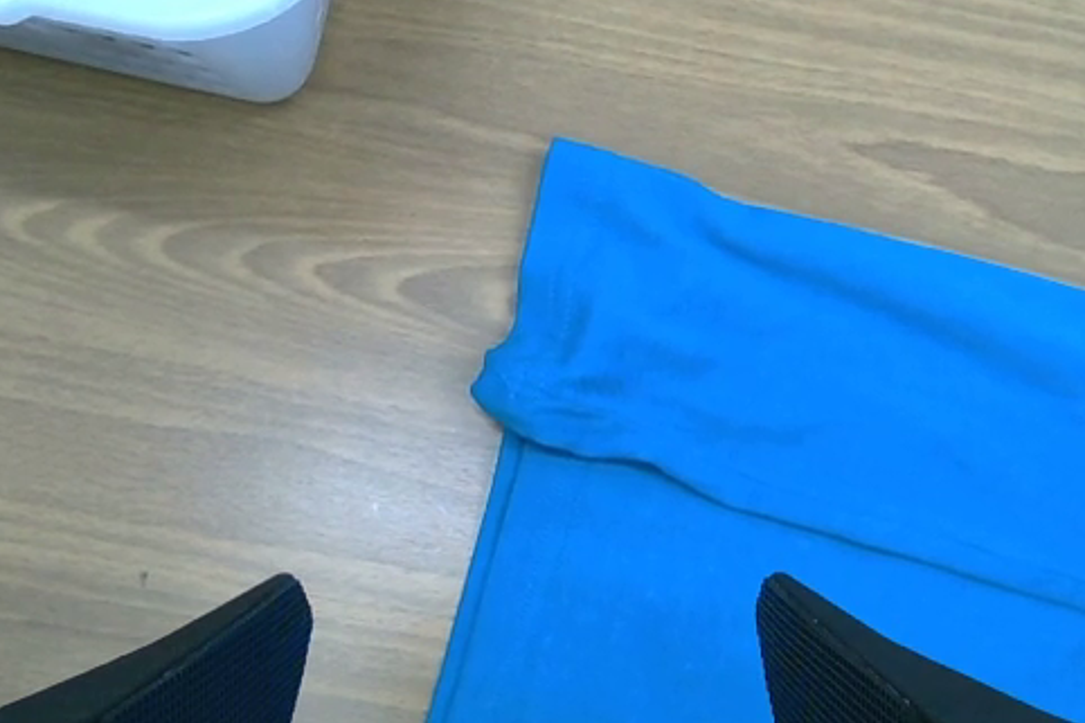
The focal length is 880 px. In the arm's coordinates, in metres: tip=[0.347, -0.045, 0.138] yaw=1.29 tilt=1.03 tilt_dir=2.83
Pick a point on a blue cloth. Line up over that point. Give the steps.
Blue cloth: pixel (1020, 469)
Where the gripper would land: (524, 595)
Offset right in the picture ≈ 0.163 m
Offset up in the picture ≈ 0.041 m
Picture right, in the arm's axes = (cos(yaw), sin(yaw)) = (cos(1.29), sin(1.29)) = (0.277, 0.961)
Picture up, in the arm's axes = (-sin(yaw), cos(yaw)) = (-0.961, 0.277)
Move = offset right · picture right + offset up · picture up = 0.163 · (0.277, 0.961) + 0.041 · (-0.961, 0.277) = (0.006, 0.168) m
Goal = tip + move = (0.347, -0.045) + (0.006, 0.168) = (0.353, 0.123) m
Distance to move = √(0.006² + 0.168²) = 0.168 m
Already lined up (within 0.02 m)? 0.168 ≥ 0.02, so no
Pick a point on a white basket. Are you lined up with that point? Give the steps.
White basket: pixel (214, 7)
Where the gripper would land: (524, 595)
Offset right in the picture ≈ -0.066 m
Offset up in the picture ≈ 0.119 m
Picture right, in the arm's axes = (cos(yaw), sin(yaw)) = (cos(1.29), sin(1.29)) = (0.277, 0.961)
Picture up, in the arm's axes = (-sin(yaw), cos(yaw)) = (-0.961, 0.277)
Move = offset right · picture right + offset up · picture up = -0.066 · (0.277, 0.961) + 0.119 · (-0.961, 0.277) = (-0.133, -0.030) m
Goal = tip + move = (0.347, -0.045) + (-0.133, -0.030) = (0.214, -0.075) m
Distance to move = √((-0.133)² + (-0.030)²) = 0.136 m
Lined up (within 0.02 m)? 0.136 ≥ 0.02, so no
